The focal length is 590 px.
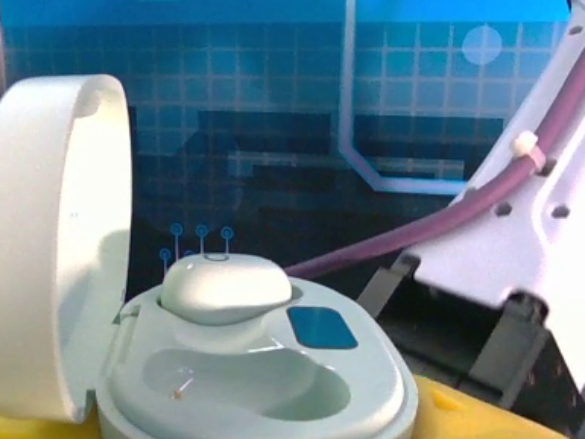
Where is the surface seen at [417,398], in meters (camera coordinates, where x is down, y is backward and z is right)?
(0.021, -0.071, 0.014)

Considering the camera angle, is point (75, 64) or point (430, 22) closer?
point (430, 22)

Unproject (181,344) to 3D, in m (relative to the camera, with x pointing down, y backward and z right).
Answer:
(0.017, -0.079, -0.015)

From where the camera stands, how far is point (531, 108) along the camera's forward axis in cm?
24.2

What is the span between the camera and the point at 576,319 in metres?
0.200

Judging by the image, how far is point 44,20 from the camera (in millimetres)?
764

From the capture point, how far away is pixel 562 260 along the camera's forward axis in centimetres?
19.8

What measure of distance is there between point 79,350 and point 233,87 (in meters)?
0.706

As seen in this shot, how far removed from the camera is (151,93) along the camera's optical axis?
77.0 cm

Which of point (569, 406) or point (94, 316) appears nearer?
point (94, 316)

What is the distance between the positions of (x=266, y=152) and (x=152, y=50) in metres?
0.200

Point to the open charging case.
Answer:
(256,401)

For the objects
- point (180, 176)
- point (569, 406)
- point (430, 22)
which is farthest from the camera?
point (180, 176)

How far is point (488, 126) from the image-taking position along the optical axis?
713mm

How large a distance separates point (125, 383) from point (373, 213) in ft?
2.328

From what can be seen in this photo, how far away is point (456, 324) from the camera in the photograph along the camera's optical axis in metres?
0.204

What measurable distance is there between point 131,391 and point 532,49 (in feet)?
2.344

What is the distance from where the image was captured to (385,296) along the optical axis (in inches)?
8.46
